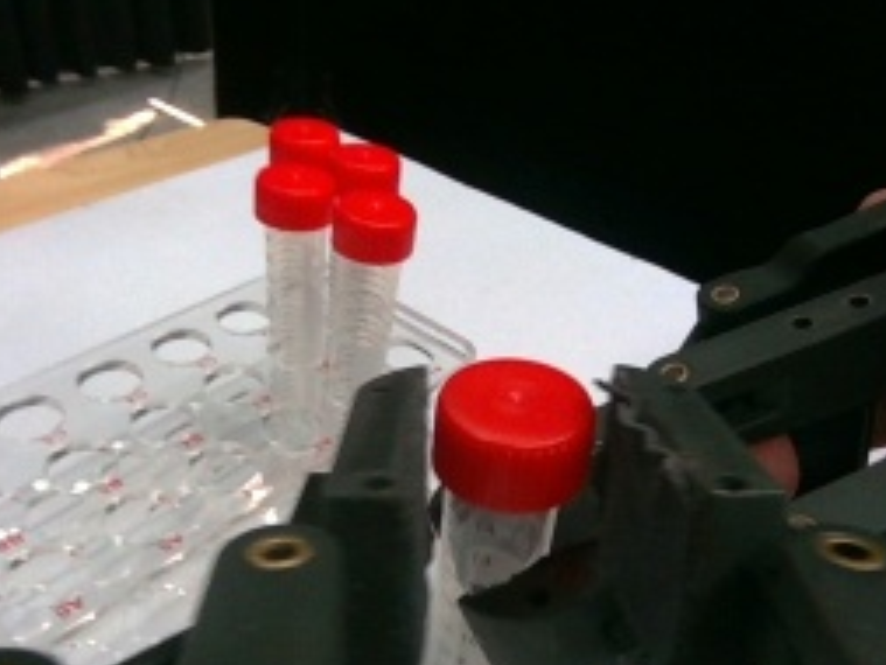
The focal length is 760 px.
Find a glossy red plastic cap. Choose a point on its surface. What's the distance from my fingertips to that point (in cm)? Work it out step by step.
Where the fingertips would meet: at (513, 458), depth ≈ 11.4 cm
Glossy red plastic cap: at (292, 187), depth ≈ 19.3 cm
Ahead = object depth − fingertip depth = 19.3 − 11.4 = 7.9 cm
Right of the fingertips ≈ -4.9 cm
Down from the fingertips ≈ -6.4 cm
Distance = √(ahead² + right² + down²) = √(7.9² + (-4.9)² + (-6.4)²) = 11.3 cm
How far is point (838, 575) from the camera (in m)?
0.066
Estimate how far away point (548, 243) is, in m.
0.464
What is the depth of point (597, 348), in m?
0.384
